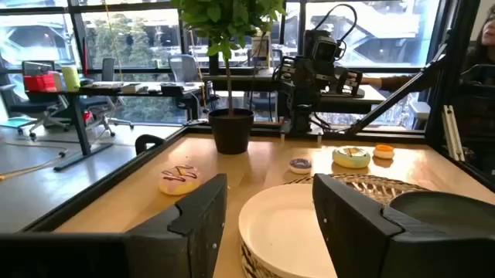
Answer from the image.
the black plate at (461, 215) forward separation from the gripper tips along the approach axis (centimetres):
19
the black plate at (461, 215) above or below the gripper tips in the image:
below
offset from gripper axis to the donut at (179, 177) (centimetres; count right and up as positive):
(-13, -15)
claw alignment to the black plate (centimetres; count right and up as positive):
(28, -16)
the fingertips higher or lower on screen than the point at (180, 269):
higher
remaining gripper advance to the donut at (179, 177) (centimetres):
29
